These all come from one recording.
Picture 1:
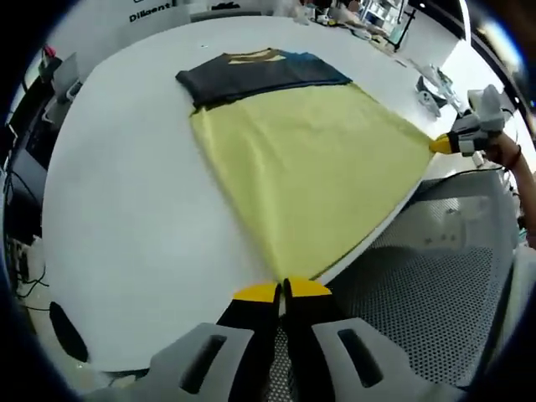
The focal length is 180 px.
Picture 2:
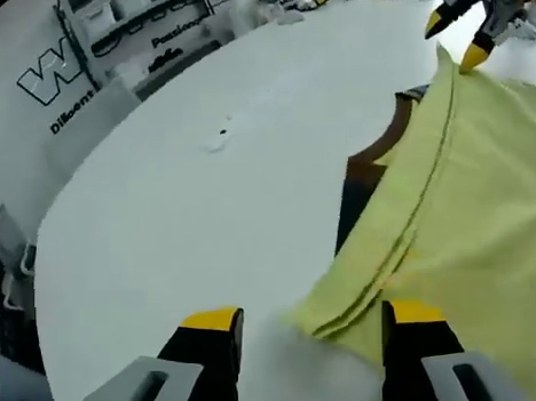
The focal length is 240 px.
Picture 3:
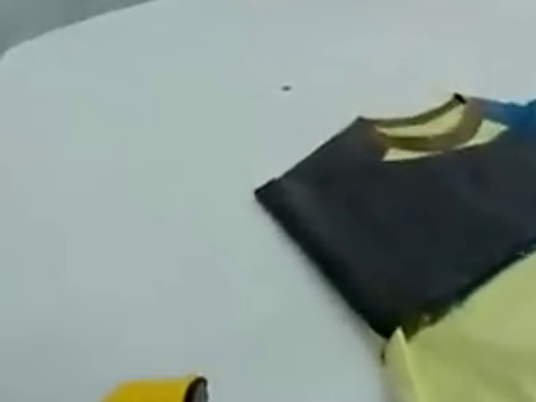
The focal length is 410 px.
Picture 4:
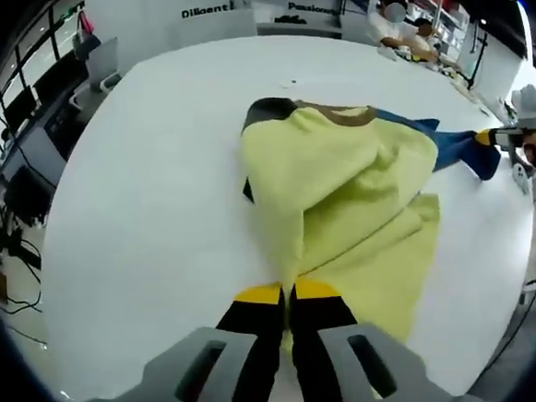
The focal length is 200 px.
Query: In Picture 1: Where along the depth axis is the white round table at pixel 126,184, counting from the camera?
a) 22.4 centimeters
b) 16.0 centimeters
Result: b
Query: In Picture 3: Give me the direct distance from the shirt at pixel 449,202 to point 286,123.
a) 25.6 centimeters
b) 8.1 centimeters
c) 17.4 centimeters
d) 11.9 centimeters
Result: c
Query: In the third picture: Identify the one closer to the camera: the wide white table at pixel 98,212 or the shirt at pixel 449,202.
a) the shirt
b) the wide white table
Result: a
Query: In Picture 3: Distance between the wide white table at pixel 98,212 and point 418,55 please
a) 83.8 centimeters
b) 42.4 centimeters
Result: b
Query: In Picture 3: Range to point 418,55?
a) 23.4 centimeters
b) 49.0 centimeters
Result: b
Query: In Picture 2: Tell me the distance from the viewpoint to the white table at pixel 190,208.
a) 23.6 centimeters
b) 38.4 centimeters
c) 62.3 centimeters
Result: a
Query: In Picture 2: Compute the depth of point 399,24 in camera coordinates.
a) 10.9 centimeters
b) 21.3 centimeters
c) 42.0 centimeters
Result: c
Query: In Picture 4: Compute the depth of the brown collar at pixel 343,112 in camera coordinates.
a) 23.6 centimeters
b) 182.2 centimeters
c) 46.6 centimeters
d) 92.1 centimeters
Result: a
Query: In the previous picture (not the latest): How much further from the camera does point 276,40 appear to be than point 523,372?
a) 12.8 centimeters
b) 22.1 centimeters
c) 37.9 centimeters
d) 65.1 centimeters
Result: c
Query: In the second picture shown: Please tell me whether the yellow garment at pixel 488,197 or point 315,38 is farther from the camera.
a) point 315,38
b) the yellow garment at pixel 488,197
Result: a
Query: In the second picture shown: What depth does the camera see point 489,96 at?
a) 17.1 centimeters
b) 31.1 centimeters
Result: a
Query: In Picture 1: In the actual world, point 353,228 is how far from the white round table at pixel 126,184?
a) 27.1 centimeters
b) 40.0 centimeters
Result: a
